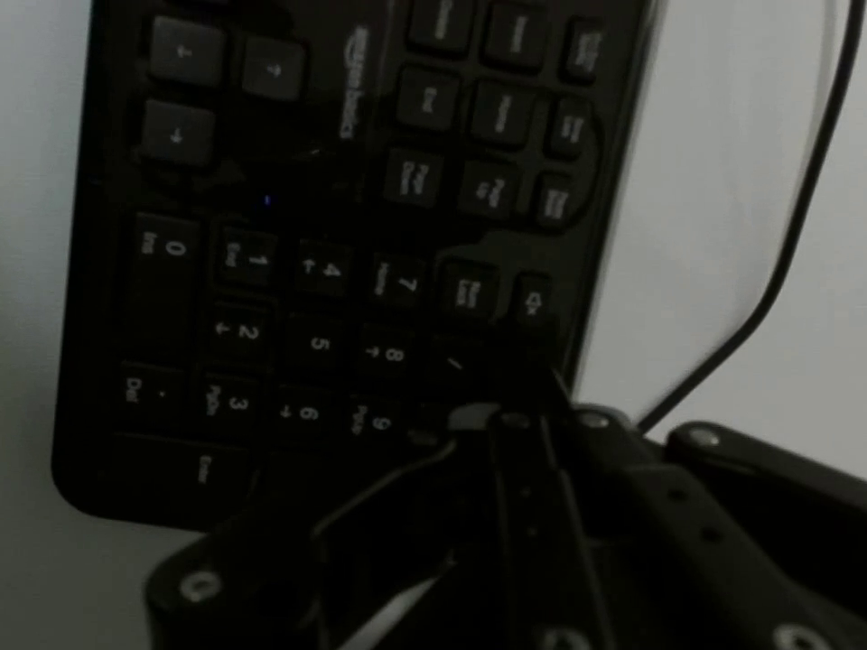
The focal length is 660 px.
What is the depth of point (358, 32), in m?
0.161
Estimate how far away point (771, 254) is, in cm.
21.3
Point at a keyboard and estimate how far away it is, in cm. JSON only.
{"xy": [352, 152], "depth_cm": 16.6}
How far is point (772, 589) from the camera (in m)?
0.075
